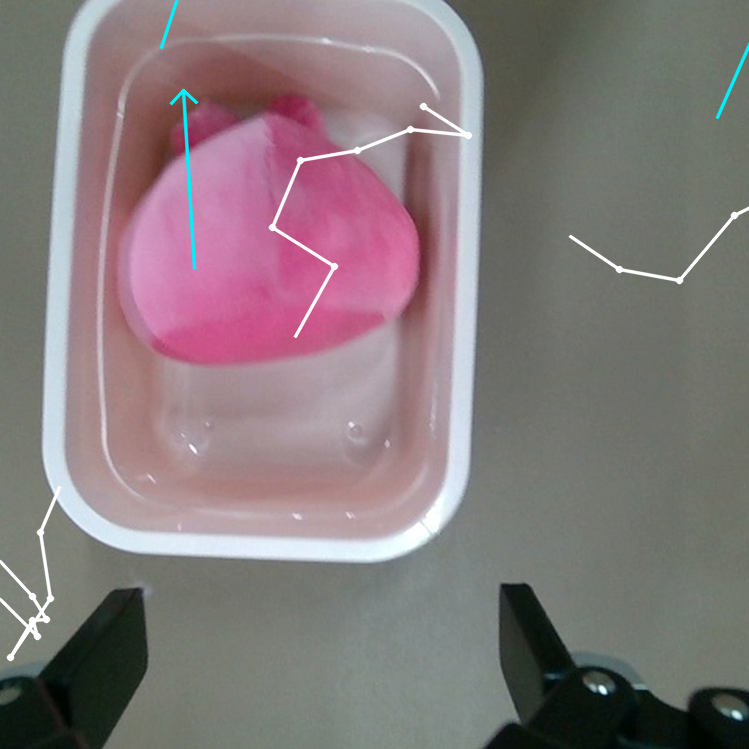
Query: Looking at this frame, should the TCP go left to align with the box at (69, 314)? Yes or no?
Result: yes
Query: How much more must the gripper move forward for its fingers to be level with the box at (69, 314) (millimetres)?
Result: About 187 millimeters, forward only.
